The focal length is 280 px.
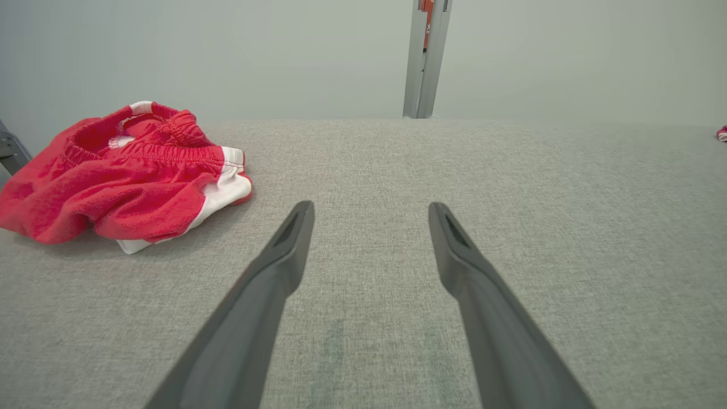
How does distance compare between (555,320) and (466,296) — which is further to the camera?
(555,320)

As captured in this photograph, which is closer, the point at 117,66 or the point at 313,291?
the point at 313,291

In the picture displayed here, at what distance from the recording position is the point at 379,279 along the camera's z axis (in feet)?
0.541

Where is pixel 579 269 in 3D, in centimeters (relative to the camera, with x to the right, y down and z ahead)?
(13.6, 4.6, 17.0)

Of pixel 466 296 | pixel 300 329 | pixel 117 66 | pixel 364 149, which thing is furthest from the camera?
pixel 117 66

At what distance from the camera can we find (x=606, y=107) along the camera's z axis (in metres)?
0.701

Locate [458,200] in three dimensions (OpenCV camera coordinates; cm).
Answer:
(7.5, 0.3, 22.1)

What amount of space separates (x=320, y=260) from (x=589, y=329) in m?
0.154

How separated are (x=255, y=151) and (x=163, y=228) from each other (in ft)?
0.448

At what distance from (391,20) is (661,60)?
67.8 cm

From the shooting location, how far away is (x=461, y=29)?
0.574 m

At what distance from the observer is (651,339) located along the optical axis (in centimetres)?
13.9

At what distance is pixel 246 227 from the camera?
0.196 metres

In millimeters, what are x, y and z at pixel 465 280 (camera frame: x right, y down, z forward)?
(28, 23, 75)

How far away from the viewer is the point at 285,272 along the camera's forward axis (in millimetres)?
78

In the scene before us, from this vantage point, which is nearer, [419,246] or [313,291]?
[313,291]

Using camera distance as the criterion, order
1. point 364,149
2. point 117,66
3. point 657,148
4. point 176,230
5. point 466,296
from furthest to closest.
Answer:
point 117,66 → point 657,148 → point 364,149 → point 176,230 → point 466,296

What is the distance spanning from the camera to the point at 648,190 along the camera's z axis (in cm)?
23.6

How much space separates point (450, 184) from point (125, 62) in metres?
0.709

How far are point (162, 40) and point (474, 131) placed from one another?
624 mm

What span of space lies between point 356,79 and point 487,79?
30.6 centimetres

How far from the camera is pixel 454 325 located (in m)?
0.145

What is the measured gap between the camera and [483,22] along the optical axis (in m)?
0.567
